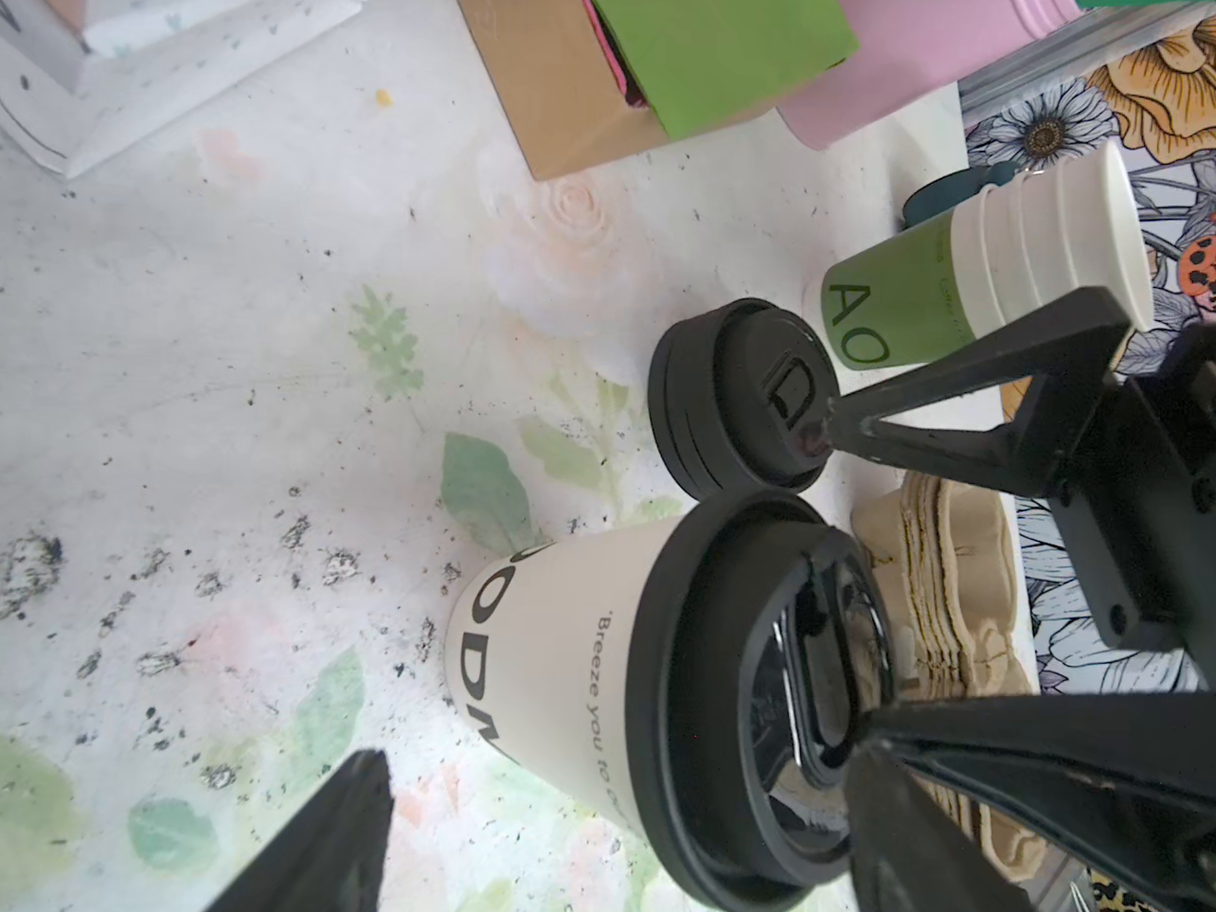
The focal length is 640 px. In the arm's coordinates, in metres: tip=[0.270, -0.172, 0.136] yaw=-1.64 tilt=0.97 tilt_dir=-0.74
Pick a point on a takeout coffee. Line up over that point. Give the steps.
Takeout coffee: at (563, 655)
Going straight down, the gripper lands at: (319, 697)
Error right in the image ≈ 0.029 m
Error up in the image ≈ 0.013 m
Image right, in the arm's axes = (cos(yaw), sin(yaw)) = (cos(-1.64), sin(-1.64)) = (-0.069, -0.998)
Image up, in the arm's axes = (-sin(yaw), cos(yaw)) = (0.998, -0.069)
Move = error right × image right + error up × image up = 0.029 × (-0.069, -0.998) + 0.013 × (0.998, -0.069) = (0.011, -0.030) m
New position = tip + move = (0.270, -0.172) + (0.011, -0.030) = (0.281, -0.202) m
Distance to move = √(0.011² + (-0.030)²) = 0.032 m
Already lined up (within 0.02 m)? 0.032 ≥ 0.02, so no
